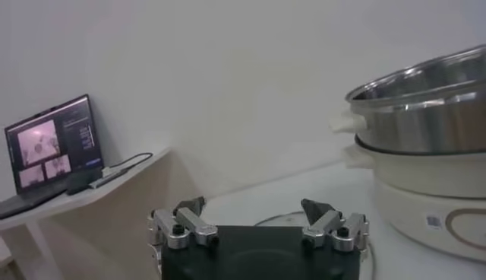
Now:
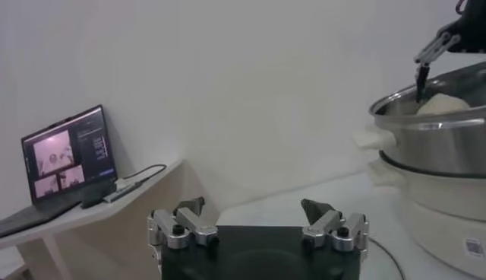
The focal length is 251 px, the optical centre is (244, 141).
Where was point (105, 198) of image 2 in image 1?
[90, 185]
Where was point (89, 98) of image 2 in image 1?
[74, 87]
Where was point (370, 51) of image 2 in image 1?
[352, 42]
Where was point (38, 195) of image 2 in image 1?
[23, 185]
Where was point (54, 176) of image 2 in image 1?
[39, 165]
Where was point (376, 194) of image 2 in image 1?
[355, 180]
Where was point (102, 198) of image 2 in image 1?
[88, 184]
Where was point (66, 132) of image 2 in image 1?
[51, 121]
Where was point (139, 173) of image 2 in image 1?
[126, 162]
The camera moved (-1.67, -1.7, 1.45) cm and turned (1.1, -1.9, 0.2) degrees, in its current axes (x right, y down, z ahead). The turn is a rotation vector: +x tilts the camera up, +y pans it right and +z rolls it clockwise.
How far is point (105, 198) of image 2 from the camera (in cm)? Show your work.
In image 1: (90, 185)
Lens distortion: small
With the camera's turn undone = (90, 185) rotated by (-1.1, 1.9, -0.2) degrees = (101, 190)
Disparity in y = 190 - 198 = -8 px, too small to triangulate
Depth by eye ≈ 52.3 cm
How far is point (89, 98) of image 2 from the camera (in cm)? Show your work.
In image 1: (74, 87)
Lens distortion: small
With the camera's turn undone = (74, 87) rotated by (-1.1, 1.9, -0.2) degrees = (86, 94)
Disparity in y = 94 - 98 = -4 px, too small to triangulate
Depth by eye ≈ 80.6 cm
